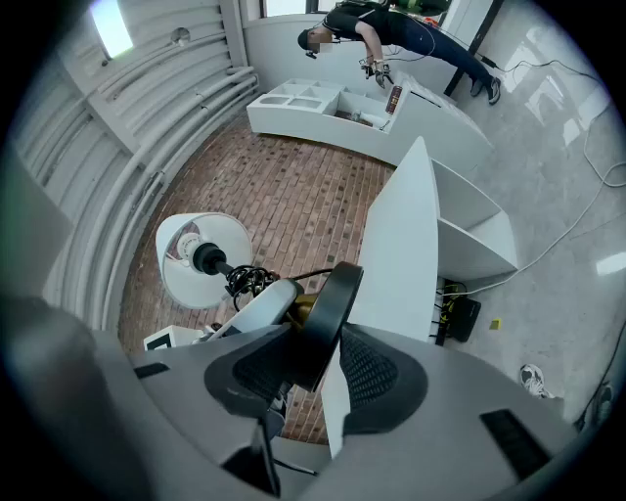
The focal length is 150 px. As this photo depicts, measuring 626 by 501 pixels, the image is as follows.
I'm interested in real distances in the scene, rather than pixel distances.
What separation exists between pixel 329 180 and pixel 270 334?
1.15 metres

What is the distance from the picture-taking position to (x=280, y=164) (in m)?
1.08

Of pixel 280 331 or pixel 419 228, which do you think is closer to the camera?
pixel 280 331

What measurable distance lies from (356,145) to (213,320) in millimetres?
1622

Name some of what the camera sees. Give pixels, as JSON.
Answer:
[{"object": "shade", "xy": [191, 286]}]

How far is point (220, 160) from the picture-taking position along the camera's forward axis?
42.29 inches

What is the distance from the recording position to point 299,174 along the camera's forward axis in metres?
1.06

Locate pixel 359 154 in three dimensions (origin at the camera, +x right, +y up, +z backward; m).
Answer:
(0.404, 0.878, -1.184)

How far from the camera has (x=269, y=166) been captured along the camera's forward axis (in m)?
1.07

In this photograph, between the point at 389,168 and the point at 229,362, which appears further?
the point at 389,168

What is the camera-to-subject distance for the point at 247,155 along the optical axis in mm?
1102

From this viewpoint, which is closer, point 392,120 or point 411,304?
point 411,304

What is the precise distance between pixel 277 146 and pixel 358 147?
0.71 m

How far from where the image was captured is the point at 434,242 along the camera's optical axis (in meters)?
0.29

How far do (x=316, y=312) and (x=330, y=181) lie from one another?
112.3cm

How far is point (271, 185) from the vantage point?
1021 millimetres

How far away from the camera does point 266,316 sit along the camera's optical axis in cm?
11.7

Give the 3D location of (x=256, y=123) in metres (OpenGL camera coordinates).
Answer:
(-0.524, 1.136, -1.039)
